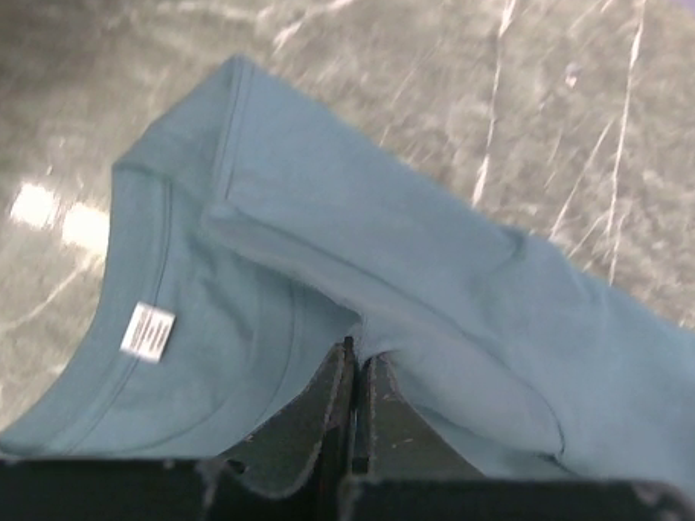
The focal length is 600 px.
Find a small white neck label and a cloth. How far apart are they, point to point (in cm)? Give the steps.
Small white neck label: pixel (147, 337), depth: about 30.3 cm
Cloth: pixel (264, 224), depth: about 31.9 cm
Difference across the image: about 8.2 cm
Depth difference = 31.9 - 30.3 = 1.6 cm
Distance = sqrt(difference across the image^2 + depth difference^2) = sqrt(8.2^2 + 1.6^2) = 8.4 cm
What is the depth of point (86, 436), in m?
0.300
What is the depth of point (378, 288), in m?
0.343
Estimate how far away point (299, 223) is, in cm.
32.8
